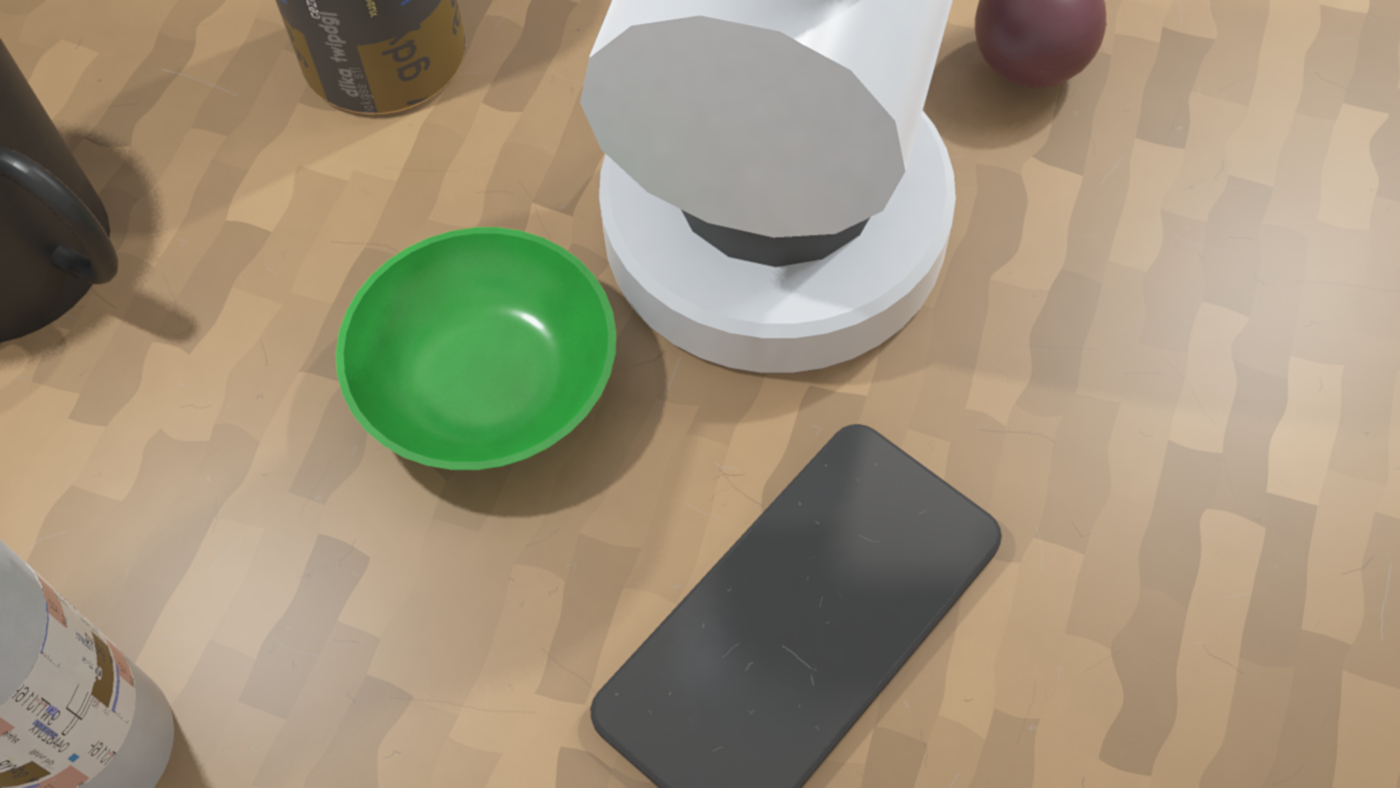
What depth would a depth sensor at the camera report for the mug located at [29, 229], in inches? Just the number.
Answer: 23
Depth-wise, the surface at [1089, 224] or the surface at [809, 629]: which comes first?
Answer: surface at [809, 629]
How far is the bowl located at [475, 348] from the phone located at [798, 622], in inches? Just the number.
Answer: 7
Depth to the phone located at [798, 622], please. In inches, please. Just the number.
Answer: 22
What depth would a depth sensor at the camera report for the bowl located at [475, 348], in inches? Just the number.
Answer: 24
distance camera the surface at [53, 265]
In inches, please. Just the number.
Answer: 24
